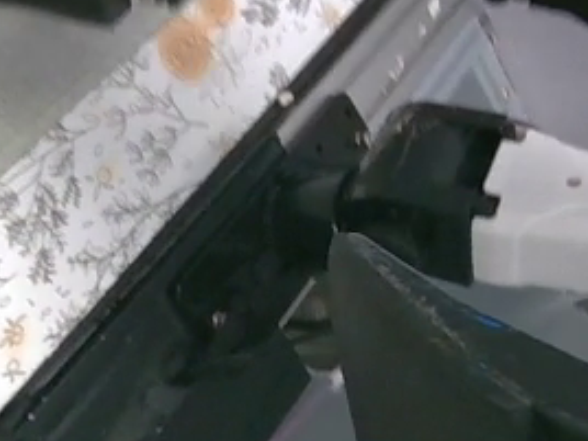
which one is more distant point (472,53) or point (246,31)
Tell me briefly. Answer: Between point (472,53) and point (246,31), the more distant from the lens is point (472,53).
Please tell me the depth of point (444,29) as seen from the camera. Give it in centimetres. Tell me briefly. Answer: The depth of point (444,29) is 68.8 cm.
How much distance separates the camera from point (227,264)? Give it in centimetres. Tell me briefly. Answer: The camera sees point (227,264) at a depth of 49.6 cm.
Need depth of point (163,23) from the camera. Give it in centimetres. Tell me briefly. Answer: From the viewpoint of this photo, point (163,23) is 48.2 cm away.
